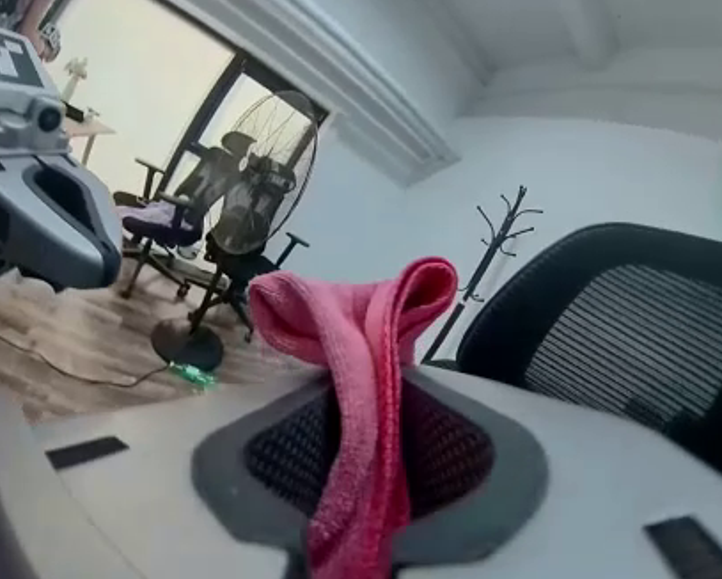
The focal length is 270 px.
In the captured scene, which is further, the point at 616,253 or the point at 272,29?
the point at 272,29

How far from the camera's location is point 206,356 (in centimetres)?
143.5

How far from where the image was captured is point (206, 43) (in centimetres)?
143.6

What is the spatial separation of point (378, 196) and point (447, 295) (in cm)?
260.4

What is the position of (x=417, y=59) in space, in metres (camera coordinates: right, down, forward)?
(0.503, -2.072, 1.839)

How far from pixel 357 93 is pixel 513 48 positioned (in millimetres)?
1639

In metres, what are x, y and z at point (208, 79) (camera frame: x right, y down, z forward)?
(-1.295, -1.637, 1.599)

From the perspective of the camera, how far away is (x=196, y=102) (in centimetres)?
165.7

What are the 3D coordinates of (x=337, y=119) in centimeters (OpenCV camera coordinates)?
(-22.5, -148.1, 205.1)

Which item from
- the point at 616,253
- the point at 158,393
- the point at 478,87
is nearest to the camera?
the point at 616,253

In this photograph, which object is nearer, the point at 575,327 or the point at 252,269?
the point at 575,327

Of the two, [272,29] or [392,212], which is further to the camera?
[392,212]

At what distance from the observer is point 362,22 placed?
1.511 metres

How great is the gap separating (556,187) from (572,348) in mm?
1799

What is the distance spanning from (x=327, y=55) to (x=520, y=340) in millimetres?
2195

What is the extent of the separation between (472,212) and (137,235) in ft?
7.462

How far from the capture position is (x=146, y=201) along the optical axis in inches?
59.29

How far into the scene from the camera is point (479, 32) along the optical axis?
5.532 feet

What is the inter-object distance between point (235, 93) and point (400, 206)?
183.1cm

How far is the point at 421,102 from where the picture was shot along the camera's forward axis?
2061mm

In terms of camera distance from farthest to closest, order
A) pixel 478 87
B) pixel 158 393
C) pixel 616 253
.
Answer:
pixel 478 87 > pixel 158 393 > pixel 616 253

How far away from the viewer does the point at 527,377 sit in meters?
0.170

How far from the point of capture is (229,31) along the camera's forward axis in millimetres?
1378
